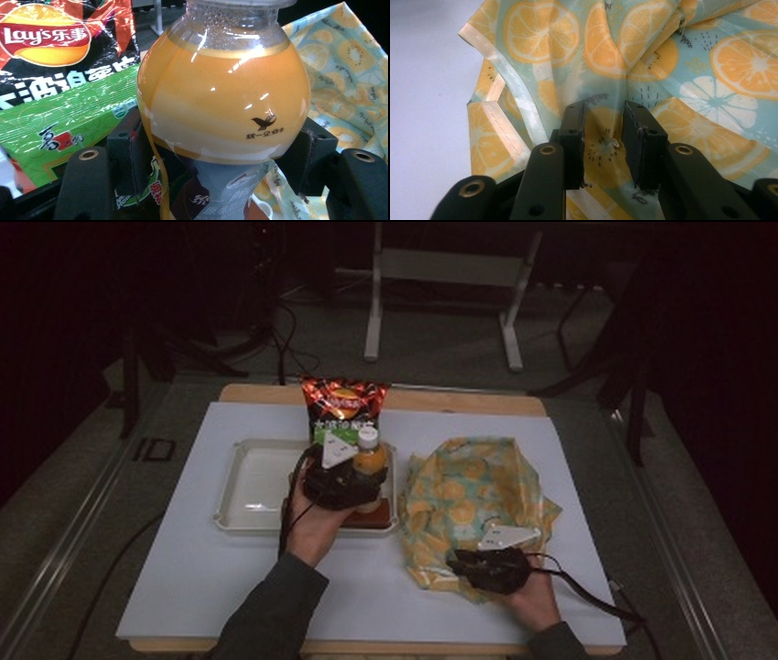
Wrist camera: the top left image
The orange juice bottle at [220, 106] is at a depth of 2.3 inches.
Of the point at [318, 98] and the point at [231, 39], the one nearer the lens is the point at [231, 39].
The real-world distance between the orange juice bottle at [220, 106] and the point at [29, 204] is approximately 2.6 inches.
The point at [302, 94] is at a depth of 2.6 inches.
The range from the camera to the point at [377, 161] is 2.5 inches.
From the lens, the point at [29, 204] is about 2.4 inches away.
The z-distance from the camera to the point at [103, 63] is 6.7 inches.
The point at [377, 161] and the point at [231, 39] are 2.5 inches apart.
